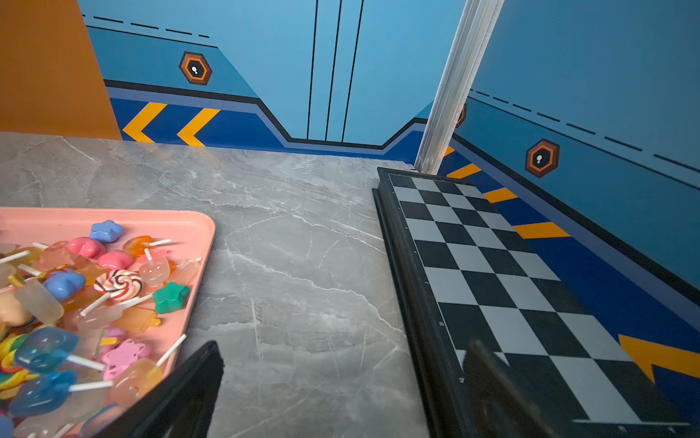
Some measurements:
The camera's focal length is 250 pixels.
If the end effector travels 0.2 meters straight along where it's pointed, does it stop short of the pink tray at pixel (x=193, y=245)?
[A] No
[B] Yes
[A] No
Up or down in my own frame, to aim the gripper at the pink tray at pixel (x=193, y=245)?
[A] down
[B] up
[A] down
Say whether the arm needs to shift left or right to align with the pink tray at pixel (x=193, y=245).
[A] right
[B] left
[B] left
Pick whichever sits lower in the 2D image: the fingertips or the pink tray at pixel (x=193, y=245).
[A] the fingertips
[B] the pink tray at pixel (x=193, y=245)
[A] the fingertips
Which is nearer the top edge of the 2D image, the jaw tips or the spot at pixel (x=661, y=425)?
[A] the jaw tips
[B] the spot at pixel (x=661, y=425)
[A] the jaw tips
